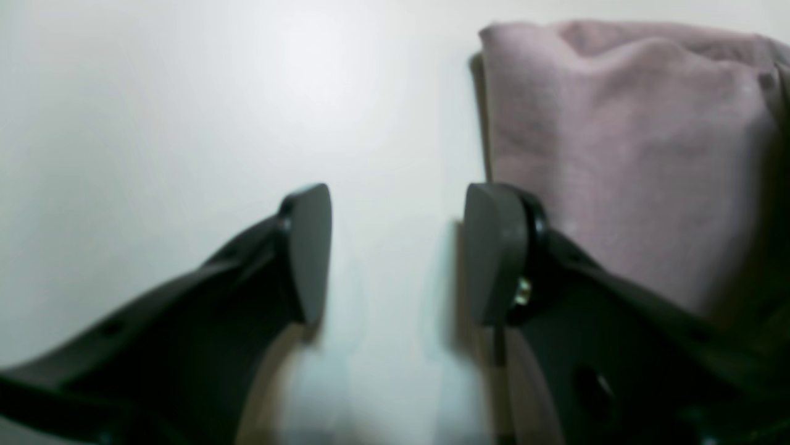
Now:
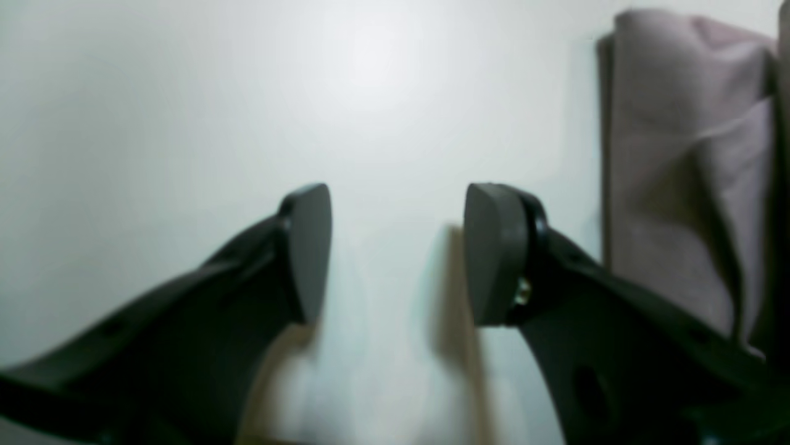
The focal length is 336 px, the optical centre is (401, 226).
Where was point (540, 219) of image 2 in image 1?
on the gripper
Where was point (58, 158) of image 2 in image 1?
out of view
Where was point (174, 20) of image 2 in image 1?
out of view
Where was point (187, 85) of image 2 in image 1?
out of view
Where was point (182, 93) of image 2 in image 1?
out of view
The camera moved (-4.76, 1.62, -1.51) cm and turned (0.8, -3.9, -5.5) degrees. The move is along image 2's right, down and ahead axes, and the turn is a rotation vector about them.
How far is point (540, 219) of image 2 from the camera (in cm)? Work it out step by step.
Match in image 1: it moves with the camera, so can't triangulate
Estimated depth: about 8.0 cm
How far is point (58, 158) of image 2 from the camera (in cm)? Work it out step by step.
Match in image 1: out of view, so can't triangulate
Estimated depth: about 11.9 cm
